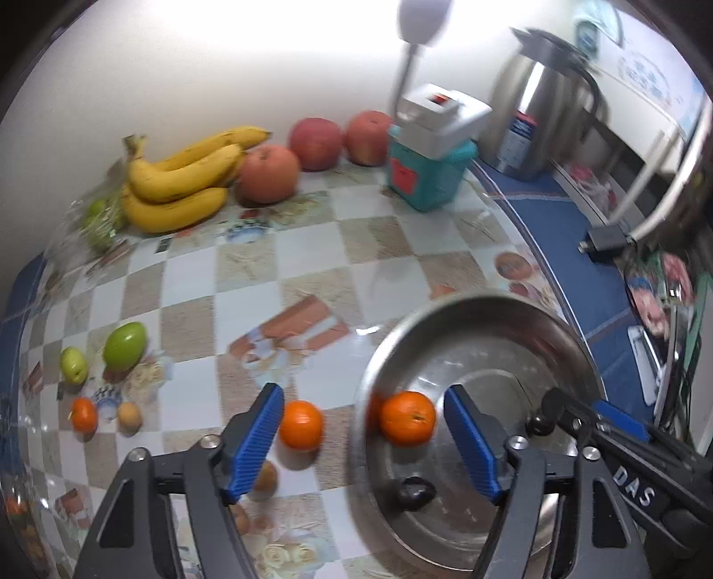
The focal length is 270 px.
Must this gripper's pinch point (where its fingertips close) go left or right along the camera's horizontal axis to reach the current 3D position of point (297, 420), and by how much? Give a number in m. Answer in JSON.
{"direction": "left", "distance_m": 0.040}

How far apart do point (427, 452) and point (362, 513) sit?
0.222ft

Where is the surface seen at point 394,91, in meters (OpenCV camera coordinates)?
(0.050, -0.339, 0.312)

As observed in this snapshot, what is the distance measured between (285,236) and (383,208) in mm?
114

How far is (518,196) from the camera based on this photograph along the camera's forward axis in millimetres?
334

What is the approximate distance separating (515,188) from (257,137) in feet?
1.240

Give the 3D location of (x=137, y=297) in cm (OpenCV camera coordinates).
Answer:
(-24.7, -1.8, 22.7)

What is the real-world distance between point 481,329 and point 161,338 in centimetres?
29.8

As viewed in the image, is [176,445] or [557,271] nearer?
[176,445]

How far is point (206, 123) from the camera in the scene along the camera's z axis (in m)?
0.278

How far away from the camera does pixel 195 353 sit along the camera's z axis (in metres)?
0.208

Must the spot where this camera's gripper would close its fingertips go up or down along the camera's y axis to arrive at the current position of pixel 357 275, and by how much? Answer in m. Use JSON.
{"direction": "up", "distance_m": 0.070}

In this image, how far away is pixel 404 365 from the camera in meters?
0.202

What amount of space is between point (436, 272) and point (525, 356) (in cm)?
11.9

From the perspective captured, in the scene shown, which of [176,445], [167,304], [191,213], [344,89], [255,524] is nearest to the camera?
[255,524]

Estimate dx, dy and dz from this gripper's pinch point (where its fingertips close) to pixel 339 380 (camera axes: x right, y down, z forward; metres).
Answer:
(-0.017, 0.017, 0.077)

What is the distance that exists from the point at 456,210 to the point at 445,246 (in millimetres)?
69

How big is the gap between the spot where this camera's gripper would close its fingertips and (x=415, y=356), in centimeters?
8.8

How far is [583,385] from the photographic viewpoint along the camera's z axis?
0.188 m

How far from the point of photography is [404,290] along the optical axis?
24.4 centimetres

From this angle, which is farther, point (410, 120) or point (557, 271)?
point (557, 271)

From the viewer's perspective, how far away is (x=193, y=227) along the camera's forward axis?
27.3 centimetres

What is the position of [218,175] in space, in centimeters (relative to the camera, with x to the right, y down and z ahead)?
(-16.5, -16.0, 25.6)

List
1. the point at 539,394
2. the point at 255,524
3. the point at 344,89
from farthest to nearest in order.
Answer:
the point at 344,89, the point at 539,394, the point at 255,524

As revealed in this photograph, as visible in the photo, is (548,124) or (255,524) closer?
(255,524)

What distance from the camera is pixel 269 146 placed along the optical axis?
25.5cm

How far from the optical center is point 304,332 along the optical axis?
8.77 inches
